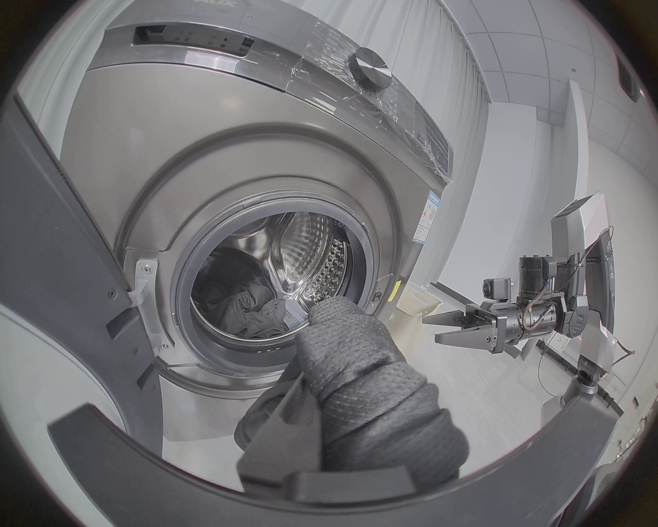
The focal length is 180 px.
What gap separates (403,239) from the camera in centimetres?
32.6

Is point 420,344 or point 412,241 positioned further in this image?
point 420,344

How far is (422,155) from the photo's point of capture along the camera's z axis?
0.806ft

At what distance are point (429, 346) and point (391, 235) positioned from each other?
105.0cm

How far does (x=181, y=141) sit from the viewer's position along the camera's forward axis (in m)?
0.102

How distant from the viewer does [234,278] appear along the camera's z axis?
45.4 cm

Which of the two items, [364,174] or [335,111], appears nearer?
[335,111]

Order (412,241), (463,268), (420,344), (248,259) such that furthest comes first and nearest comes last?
(463,268) → (420,344) → (248,259) → (412,241)

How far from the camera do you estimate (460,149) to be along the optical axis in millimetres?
1274

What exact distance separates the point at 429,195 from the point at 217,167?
1.163 feet

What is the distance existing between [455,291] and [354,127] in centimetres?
258.9

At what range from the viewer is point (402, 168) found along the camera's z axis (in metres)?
0.242

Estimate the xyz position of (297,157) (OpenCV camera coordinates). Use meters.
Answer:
(-0.032, -0.111, 0.169)

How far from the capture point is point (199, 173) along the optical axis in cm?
12.7

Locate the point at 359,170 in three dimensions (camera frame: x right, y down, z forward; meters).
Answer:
(0.041, -0.120, 0.213)

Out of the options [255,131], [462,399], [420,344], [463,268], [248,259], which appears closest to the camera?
[255,131]

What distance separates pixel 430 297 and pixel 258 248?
0.845 metres

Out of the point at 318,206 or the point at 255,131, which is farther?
the point at 318,206

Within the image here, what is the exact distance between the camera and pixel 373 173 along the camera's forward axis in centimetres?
22.3

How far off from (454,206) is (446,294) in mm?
1179

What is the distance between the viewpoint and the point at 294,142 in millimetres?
159

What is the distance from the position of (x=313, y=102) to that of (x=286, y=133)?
43 millimetres

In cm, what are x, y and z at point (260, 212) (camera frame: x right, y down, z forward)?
(-6.9, -5.2, 17.2)
